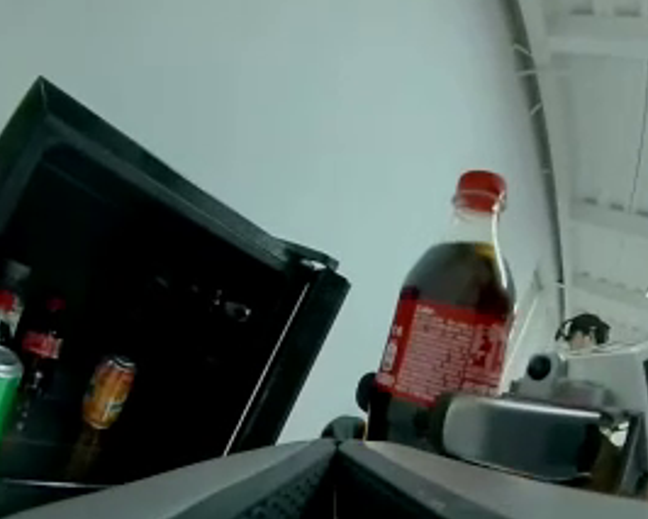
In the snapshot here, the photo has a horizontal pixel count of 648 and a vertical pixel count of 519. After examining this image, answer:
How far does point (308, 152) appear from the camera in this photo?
0.940 meters

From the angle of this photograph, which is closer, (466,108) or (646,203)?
(466,108)

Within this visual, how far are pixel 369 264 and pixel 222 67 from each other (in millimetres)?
788

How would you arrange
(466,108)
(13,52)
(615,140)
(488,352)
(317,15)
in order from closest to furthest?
(488,352) < (13,52) < (317,15) < (466,108) < (615,140)

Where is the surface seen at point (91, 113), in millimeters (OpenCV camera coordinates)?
(-185, -118, 256)

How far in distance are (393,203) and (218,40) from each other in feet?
2.591

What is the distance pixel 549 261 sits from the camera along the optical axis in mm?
3709

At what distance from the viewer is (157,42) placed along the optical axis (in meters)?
0.596

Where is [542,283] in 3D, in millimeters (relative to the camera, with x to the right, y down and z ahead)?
(2716, 295, 4198)

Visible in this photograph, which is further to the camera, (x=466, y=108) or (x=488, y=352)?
(x=466, y=108)

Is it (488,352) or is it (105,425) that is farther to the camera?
(105,425)

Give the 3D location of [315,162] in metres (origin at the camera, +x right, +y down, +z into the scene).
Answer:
(-0.023, -0.262, 0.969)

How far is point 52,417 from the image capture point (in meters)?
0.505

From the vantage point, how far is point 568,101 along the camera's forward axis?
198.8 centimetres

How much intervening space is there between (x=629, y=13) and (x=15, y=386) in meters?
2.411

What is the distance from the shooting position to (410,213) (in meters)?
1.362

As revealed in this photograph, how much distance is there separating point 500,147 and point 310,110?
1.380m

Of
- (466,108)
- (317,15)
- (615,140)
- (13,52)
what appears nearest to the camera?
(13,52)

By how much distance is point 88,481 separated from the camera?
0.478m

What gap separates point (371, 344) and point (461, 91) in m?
1.107

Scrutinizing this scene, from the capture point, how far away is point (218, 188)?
78.6 centimetres

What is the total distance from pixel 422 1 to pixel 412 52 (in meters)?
0.196

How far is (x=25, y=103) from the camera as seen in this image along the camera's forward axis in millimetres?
221
